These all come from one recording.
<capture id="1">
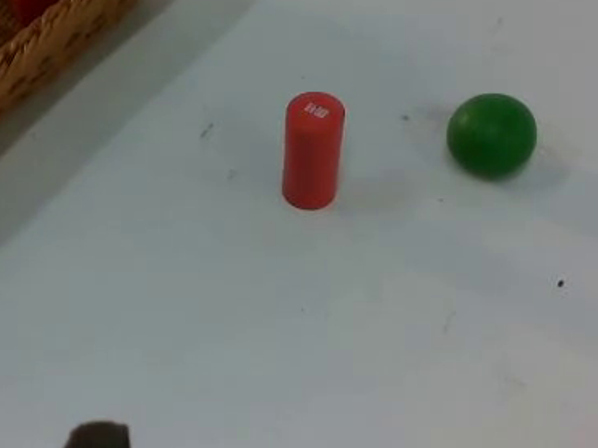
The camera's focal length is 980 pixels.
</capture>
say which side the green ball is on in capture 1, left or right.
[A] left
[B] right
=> [B] right
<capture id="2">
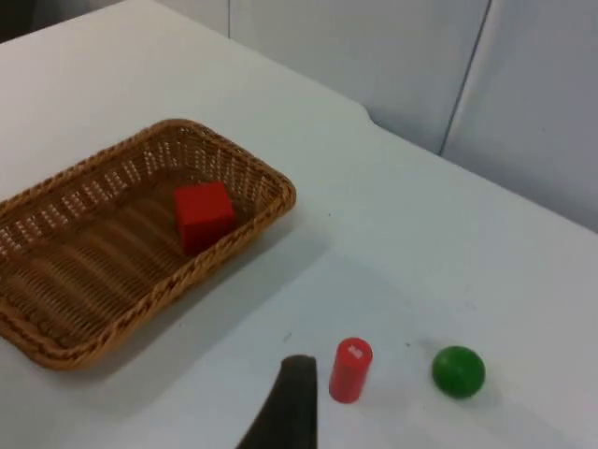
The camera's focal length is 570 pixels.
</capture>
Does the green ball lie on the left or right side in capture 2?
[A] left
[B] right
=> [B] right
